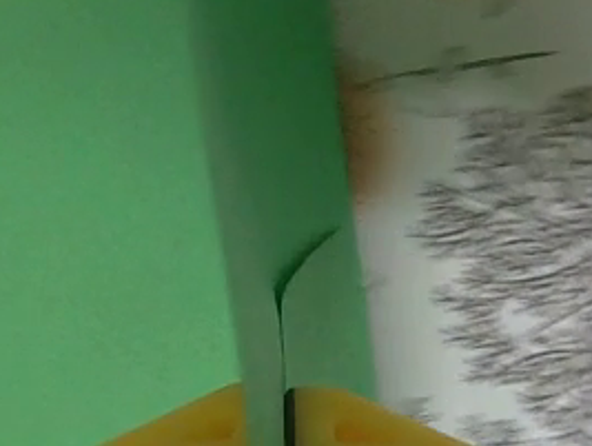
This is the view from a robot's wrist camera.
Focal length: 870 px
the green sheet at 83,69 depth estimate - 16.4cm
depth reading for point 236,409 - 8.6cm
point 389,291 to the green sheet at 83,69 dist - 7.1cm
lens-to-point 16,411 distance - 21.4cm
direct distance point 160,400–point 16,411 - 5.4cm
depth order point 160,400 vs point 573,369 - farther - Point 160,400
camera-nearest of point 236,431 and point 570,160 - Point 236,431
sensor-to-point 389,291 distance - 15.4cm
